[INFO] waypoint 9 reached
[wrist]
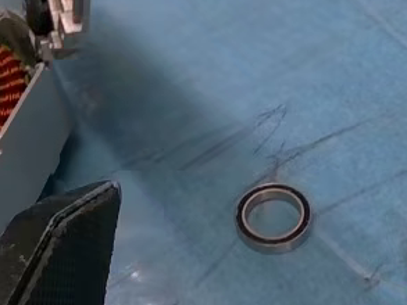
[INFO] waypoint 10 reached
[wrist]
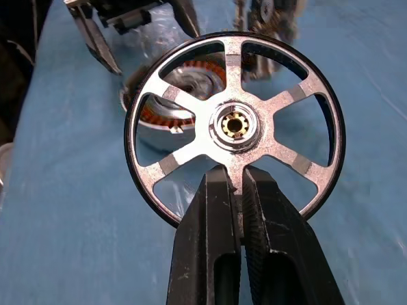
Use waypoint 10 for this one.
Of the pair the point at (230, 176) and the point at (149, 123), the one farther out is the point at (149, 123).
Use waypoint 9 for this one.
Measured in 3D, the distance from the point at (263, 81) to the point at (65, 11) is 8.1 cm.
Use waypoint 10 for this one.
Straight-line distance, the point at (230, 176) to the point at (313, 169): 3.1 cm.
